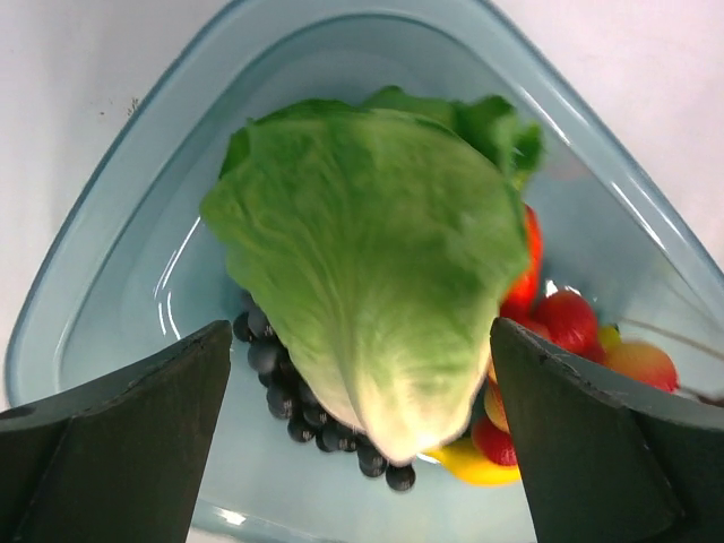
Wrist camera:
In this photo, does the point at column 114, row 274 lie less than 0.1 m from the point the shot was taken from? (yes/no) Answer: No.
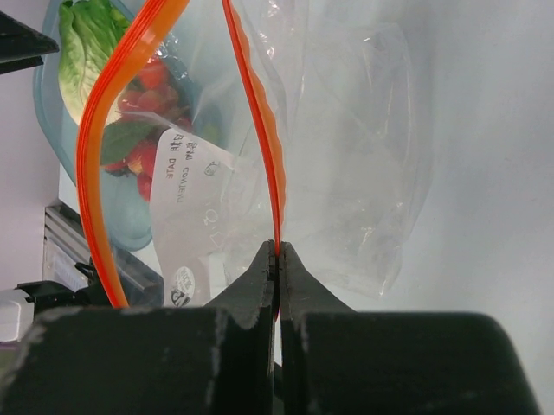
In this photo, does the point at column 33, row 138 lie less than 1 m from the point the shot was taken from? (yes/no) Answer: Yes.
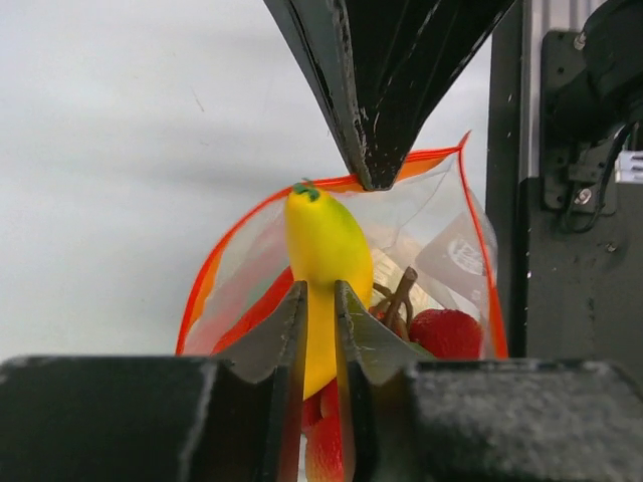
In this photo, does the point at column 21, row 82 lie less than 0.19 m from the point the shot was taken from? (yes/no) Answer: No.
